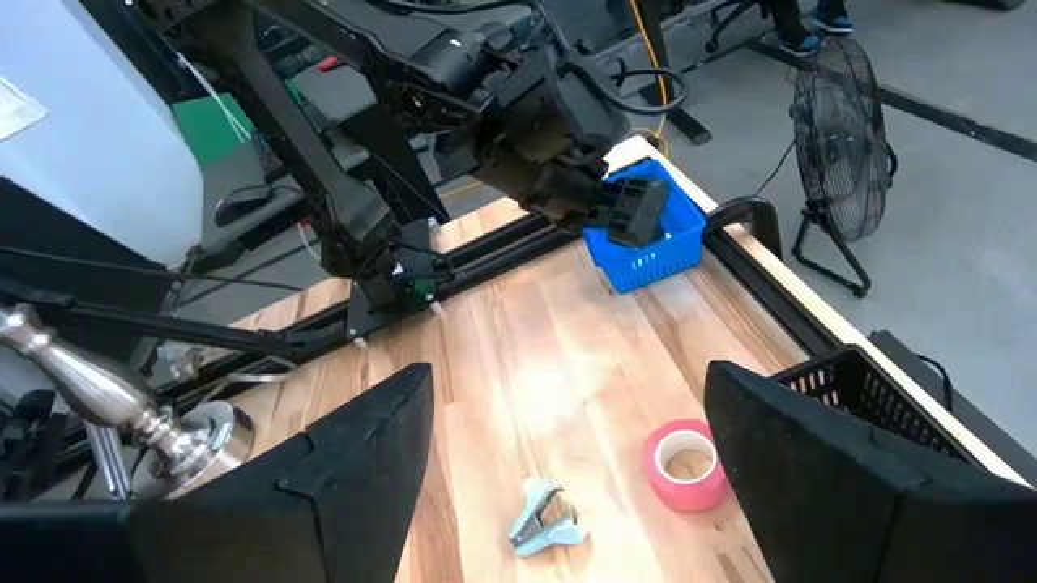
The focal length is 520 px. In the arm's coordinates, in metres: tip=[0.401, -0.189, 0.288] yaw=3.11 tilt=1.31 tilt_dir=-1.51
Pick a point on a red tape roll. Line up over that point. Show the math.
Red tape roll: at (697, 494)
Going straight down, the gripper lands: below the image
Offset right in the image ≈ 0.013 m
Offset up in the image ≈ 0.129 m
Image right, in the arm's axes = (cos(yaw), sin(yaw)) = (cos(3.11), sin(3.11)) = (-1.000, 0.032)
Image up, in the arm's axes = (-sin(yaw), cos(yaw)) = (-0.032, -1.000)
Move = offset right · image right + offset up · image up = 0.013 · (-1.000, 0.032) + 0.129 · (-0.032, -1.000) = (-0.017, -0.129) m
Target = tip + move = (0.401, -0.189) + (-0.017, -0.129) = (0.384, -0.318) m
Distance to move = √((-0.017)² + (-0.129)²) = 0.130 m
Already lined up (within 0.02 m)? 0.130 ≥ 0.02, so no
